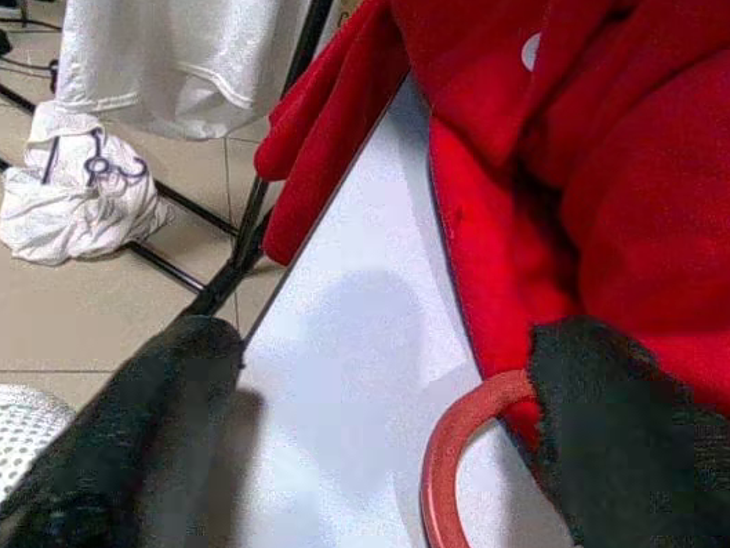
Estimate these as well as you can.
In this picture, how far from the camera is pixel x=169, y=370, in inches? 3.1 in.
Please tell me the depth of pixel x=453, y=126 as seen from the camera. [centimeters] 18.5 cm.
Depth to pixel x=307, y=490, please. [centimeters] 10.4 cm.
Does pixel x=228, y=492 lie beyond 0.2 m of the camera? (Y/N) N.
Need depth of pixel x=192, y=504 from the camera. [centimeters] 8.3 cm.
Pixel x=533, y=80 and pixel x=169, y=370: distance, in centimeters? 14.7 cm.
